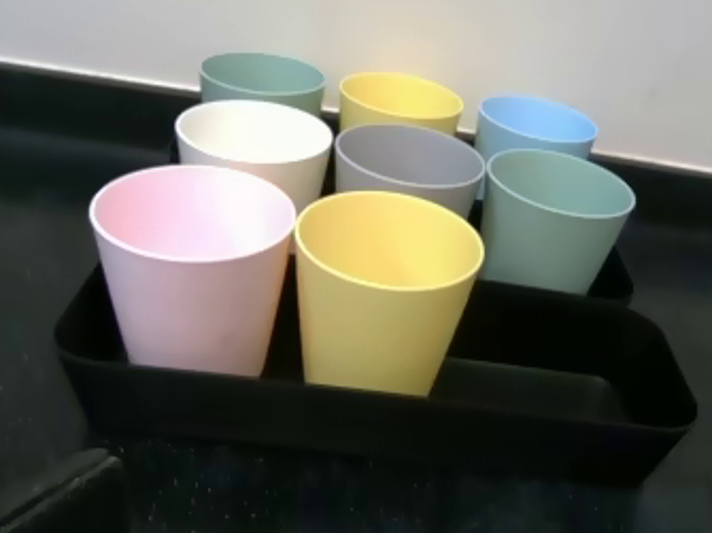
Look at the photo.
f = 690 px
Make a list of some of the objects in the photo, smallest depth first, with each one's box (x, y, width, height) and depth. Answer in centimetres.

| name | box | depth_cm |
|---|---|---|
| pink cup | [89, 166, 206, 210] | 29.9 |
| yellow cup | [295, 191, 190, 204] | 31.2 |
| green cup | [480, 149, 155, 144] | 32.4 |
| black plastic tray | [55, 265, 642, 219] | 34.7 |
| white cup | [174, 100, 160, 112] | 37.0 |
| gray cup | [336, 123, 149, 94] | 37.3 |
| green cup | [200, 53, 125, 64] | 42.5 |
| yellow cup | [340, 72, 123, 62] | 43.1 |
| blue cup | [476, 96, 121, 68] | 43.8 |

